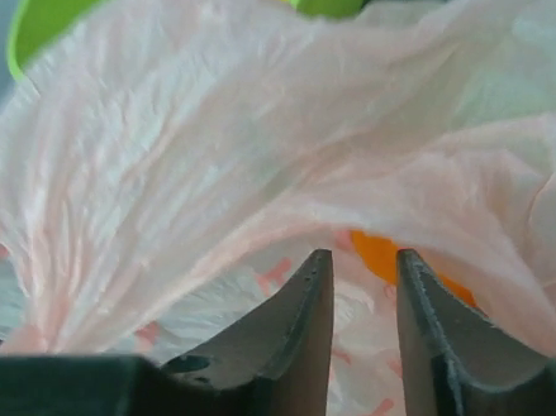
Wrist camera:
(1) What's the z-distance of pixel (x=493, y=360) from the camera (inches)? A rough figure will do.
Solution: The distance between the lens and pixel (x=493, y=360) is 3 inches.
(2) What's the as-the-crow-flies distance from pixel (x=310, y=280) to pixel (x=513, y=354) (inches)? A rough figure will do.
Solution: A string stretched from pixel (x=310, y=280) to pixel (x=513, y=354) would measure 2 inches.
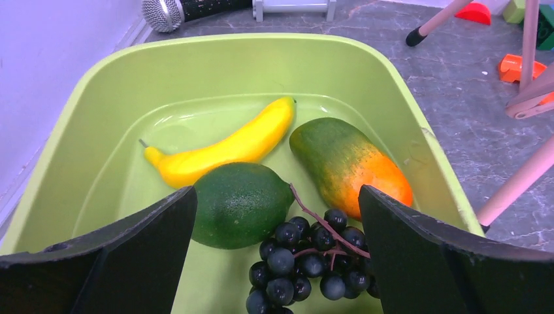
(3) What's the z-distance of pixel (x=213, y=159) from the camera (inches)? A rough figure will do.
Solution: The distance between the lens and pixel (x=213, y=159) is 10 inches.
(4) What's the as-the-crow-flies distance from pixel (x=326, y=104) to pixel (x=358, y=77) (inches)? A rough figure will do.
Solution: A string stretched from pixel (x=326, y=104) to pixel (x=358, y=77) would measure 2 inches.
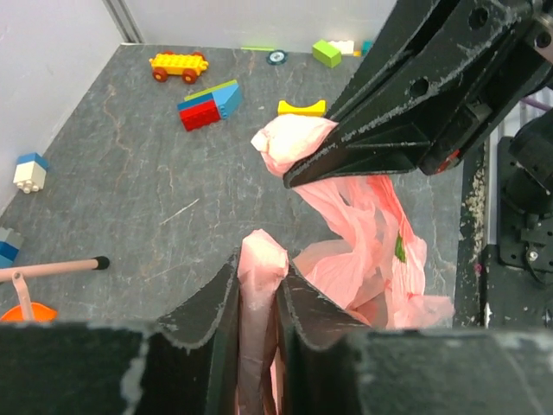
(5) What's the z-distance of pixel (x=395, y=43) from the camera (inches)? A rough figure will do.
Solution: The distance between the lens and pixel (x=395, y=43) is 7 inches.
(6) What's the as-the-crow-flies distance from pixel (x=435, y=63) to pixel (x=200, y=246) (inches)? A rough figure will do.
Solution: A string stretched from pixel (x=435, y=63) to pixel (x=200, y=246) would measure 17 inches.
